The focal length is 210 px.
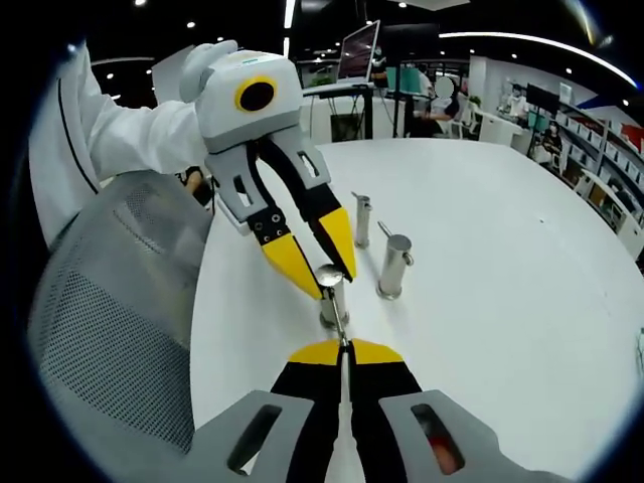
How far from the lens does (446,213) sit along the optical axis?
295 millimetres

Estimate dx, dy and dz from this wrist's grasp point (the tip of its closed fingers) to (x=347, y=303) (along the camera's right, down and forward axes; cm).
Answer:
(0.8, -0.8, 7.3)

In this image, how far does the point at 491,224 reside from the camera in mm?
272

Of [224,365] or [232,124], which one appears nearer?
[232,124]

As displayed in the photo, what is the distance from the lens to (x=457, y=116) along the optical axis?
1784 mm

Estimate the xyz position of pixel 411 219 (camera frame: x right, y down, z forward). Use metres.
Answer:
(0.107, -0.038, 0.286)

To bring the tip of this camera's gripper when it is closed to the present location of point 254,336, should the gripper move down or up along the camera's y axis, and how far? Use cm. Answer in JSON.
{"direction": "down", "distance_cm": 2.1}

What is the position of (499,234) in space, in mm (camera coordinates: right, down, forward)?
(250, -18, 254)

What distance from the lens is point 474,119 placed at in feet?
7.481

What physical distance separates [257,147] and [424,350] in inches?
8.54

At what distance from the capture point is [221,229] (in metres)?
0.297

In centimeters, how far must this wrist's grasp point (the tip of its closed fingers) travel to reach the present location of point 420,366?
7.8

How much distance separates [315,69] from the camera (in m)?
3.605

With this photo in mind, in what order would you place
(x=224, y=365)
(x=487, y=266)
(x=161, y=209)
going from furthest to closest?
(x=161, y=209) → (x=487, y=266) → (x=224, y=365)

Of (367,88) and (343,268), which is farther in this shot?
(367,88)

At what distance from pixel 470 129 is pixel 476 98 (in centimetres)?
108.3

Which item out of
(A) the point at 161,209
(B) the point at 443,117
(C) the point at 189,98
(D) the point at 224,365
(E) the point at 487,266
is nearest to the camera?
(C) the point at 189,98

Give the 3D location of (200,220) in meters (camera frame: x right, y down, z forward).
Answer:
(-0.222, -0.043, 0.305)

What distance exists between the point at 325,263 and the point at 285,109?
16.3 centimetres

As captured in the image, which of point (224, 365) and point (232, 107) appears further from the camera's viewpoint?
point (224, 365)

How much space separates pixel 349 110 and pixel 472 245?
190.1 cm

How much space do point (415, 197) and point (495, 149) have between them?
666mm

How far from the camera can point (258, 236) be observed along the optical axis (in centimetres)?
12.5

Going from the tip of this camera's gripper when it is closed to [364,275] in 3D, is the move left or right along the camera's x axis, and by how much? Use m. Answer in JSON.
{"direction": "right", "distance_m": 0.028}

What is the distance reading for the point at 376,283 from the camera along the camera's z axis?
8.40 inches

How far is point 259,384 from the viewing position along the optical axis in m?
0.141

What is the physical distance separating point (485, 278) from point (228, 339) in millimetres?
282
